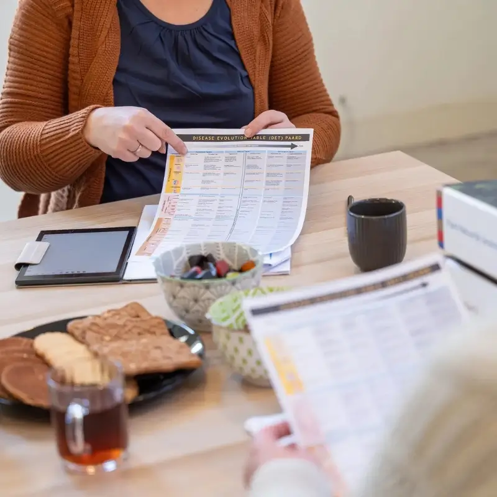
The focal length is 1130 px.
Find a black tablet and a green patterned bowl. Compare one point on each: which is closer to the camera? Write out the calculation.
Black tablet: pixel (80, 257), depth ≈ 158.6 cm
Green patterned bowl: pixel (239, 335), depth ≈ 119.9 cm
Depths: 119.9 < 158.6
Answer: green patterned bowl
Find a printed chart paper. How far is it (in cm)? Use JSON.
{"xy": [353, 354], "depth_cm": 112.7}
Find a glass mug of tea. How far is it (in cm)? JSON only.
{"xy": [90, 415], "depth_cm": 108.2}
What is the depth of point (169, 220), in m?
1.69
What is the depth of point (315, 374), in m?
1.11
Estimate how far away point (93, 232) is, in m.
1.69
